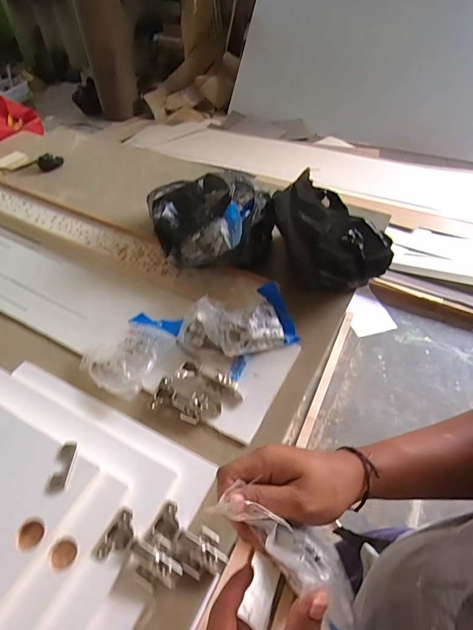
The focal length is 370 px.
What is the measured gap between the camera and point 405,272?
1941 mm

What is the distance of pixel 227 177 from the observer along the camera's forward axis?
0.86 metres

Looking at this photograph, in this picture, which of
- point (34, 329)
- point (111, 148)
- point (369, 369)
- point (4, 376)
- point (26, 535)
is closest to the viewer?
point (26, 535)

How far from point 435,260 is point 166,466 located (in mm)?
1928

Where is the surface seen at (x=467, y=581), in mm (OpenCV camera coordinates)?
(150, 174, 241)

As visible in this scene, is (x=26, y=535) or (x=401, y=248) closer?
(x=26, y=535)

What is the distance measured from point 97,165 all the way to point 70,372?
760 mm

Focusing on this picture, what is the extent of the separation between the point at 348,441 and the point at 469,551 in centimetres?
124.7

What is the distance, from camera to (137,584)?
46.2 cm

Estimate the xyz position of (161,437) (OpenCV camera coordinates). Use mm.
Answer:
(-121, 197, 592)

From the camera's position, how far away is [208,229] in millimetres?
814

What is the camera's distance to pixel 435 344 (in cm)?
173.3

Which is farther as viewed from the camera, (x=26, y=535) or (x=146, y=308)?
(x=146, y=308)

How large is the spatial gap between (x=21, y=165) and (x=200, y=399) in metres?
1.06

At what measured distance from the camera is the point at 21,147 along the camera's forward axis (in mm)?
1203

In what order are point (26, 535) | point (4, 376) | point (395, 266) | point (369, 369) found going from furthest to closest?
point (395, 266) > point (369, 369) > point (4, 376) > point (26, 535)

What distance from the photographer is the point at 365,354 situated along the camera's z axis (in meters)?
1.69

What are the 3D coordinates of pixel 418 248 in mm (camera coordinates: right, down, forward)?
(1013, -372, 2054)

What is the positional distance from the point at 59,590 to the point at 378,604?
39.7cm

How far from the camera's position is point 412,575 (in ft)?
0.98

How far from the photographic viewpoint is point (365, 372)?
5.330ft

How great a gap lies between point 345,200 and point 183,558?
84.14 inches
